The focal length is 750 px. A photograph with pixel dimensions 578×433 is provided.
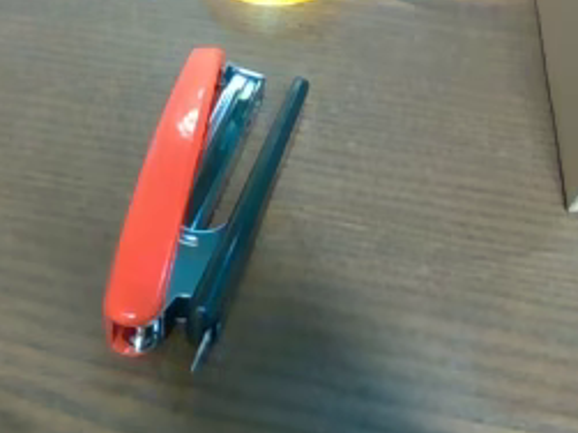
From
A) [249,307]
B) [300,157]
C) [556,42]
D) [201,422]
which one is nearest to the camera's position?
[201,422]

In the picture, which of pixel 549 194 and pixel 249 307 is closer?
pixel 249 307

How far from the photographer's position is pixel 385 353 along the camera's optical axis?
0.21 metres

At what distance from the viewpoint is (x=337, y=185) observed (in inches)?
9.47

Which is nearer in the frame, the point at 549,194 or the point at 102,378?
the point at 102,378

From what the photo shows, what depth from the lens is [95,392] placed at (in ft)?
0.62

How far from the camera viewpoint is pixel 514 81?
0.910 ft

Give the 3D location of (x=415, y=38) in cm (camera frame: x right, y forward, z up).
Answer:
(4.3, 28.4, 6.3)

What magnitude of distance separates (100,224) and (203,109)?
46 mm

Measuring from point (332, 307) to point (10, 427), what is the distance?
0.09m

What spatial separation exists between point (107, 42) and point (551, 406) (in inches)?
7.19

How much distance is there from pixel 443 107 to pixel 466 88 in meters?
0.01

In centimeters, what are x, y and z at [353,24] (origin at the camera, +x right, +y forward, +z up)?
(2.2, 28.4, 6.9)

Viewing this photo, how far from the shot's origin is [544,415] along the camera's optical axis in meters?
0.21

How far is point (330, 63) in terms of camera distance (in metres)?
0.27

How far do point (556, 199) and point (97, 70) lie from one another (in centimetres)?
15.4

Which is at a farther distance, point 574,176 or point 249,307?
point 574,176

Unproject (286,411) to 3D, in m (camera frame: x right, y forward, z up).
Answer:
(-0.001, 0.195, -0.051)

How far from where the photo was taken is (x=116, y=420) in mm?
186

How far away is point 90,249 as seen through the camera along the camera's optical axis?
213 millimetres

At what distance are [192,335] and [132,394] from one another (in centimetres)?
2.2

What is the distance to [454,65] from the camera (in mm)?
278

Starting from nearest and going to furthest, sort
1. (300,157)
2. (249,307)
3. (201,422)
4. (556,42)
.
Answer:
(201,422) < (249,307) < (300,157) < (556,42)
